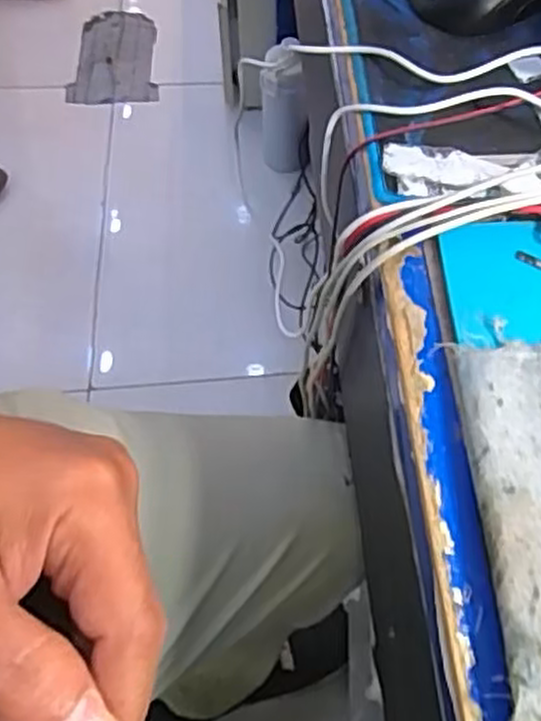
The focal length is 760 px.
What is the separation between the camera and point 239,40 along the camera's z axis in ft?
4.258

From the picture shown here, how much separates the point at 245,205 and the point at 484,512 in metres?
1.163

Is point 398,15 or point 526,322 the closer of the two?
point 526,322

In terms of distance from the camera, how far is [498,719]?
0.290m

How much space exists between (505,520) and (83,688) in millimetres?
156

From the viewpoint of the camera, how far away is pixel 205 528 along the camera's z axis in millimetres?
556

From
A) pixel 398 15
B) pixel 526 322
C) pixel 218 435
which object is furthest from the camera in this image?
pixel 218 435

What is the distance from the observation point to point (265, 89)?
120.7 centimetres

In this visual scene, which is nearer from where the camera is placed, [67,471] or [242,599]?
[67,471]

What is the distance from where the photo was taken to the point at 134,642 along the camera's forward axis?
0.235 meters

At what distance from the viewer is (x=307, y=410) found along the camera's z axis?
25.08 inches

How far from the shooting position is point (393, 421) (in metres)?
0.379

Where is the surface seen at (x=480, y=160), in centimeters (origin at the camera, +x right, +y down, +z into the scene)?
(11.3, -10.7, 38.3)

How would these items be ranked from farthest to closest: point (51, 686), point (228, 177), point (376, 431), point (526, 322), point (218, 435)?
point (228, 177), point (218, 435), point (376, 431), point (526, 322), point (51, 686)

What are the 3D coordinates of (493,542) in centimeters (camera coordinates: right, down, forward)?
(8.6, 6.7, 29.9)

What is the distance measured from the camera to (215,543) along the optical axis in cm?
55.1

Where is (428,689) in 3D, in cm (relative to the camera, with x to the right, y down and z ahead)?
(9.9, 19.2, 49.7)

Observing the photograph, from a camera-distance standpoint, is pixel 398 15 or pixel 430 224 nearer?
pixel 430 224

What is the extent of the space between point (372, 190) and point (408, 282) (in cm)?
5.8

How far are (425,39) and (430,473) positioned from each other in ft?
0.863

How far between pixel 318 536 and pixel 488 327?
27.6 cm

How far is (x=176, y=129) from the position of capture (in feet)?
4.745

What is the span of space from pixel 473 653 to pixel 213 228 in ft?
3.887
